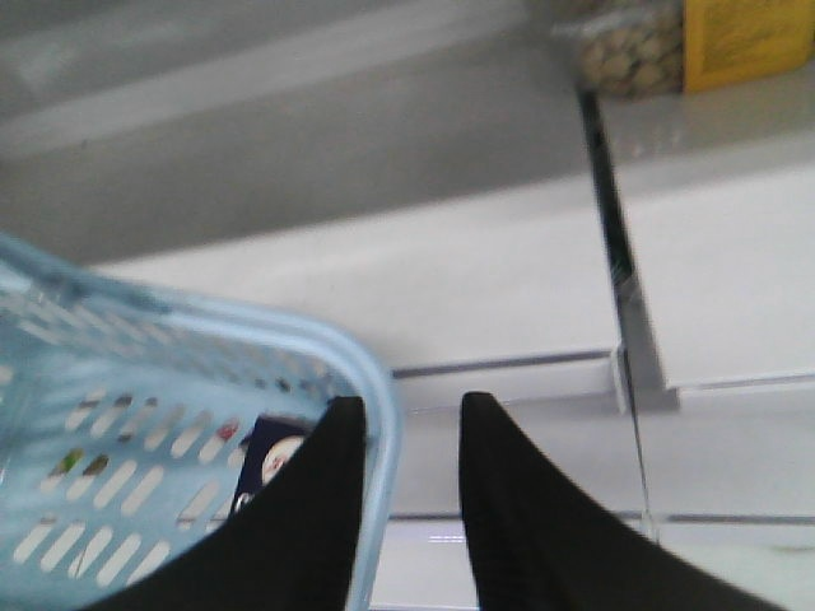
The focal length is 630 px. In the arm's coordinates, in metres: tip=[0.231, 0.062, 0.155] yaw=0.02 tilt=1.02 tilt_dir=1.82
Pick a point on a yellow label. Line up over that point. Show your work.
Yellow label: at (736, 38)
Where the gripper would land: (556, 601)
Error right in the image ≈ 0.147 m
Error up in the image ≈ 0.294 m
Image right, in the arm's axes = (cos(yaw), sin(yaw)) = (cos(0.02), sin(0.02)) = (1.000, 0.020)
Image up, in the arm's axes = (-sin(yaw), cos(yaw)) = (-0.020, 1.000)
Move = error right × image right + error up × image up = 0.147 × (1.000, 0.020) + 0.294 × (-0.020, 1.000) = (0.141, 0.297) m
Target = tip + move = (0.231, 0.062) + (0.141, 0.297) = (0.372, 0.359) m
Length of the move = √(0.141² + 0.297²) = 0.329 m
Lined up before the move (within 0.02 m)? 0.329 ≥ 0.02, so no
